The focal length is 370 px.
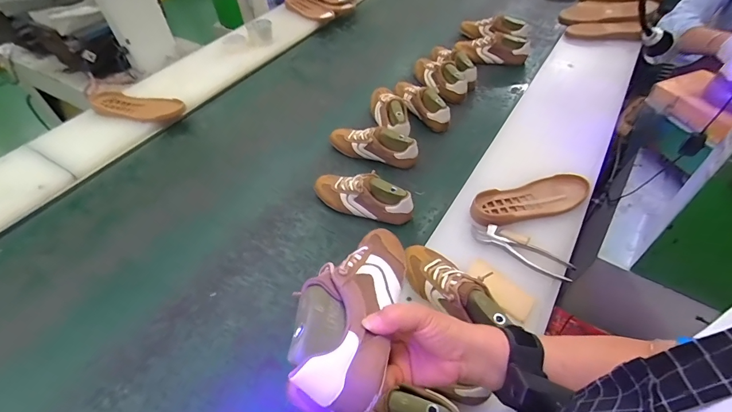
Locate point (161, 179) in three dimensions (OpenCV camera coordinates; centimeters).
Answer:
(-53.0, -6.9, 96.7)

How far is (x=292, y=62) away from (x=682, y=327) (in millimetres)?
1372

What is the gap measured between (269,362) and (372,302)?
1.290 feet

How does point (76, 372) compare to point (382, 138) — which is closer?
point (76, 372)

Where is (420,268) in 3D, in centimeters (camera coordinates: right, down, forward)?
(9.3, 10.8, 64.3)

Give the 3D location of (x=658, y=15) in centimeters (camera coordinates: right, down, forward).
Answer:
(101.8, -66.2, 130.0)

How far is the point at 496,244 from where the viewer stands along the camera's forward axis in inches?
28.76

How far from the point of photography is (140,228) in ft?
2.81

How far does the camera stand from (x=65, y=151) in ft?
3.32

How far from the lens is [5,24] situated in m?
1.43

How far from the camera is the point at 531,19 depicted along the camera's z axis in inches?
57.35

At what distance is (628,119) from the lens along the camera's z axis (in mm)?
1396

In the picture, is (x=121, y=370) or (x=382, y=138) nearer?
(x=121, y=370)

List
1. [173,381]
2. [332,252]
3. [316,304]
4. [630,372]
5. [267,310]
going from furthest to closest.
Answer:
[332,252]
[267,310]
[173,381]
[316,304]
[630,372]

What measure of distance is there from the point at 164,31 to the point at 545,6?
148.5 centimetres

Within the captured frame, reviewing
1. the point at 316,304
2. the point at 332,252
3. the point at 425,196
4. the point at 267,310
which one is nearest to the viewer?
the point at 316,304

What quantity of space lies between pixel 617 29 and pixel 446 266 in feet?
3.68

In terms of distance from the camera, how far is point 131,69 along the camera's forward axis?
1310 mm

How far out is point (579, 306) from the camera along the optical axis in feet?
2.84

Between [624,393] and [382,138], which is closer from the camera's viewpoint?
[624,393]

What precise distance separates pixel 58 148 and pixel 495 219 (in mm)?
1147

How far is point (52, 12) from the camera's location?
4.031 ft

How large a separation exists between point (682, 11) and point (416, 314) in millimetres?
1229
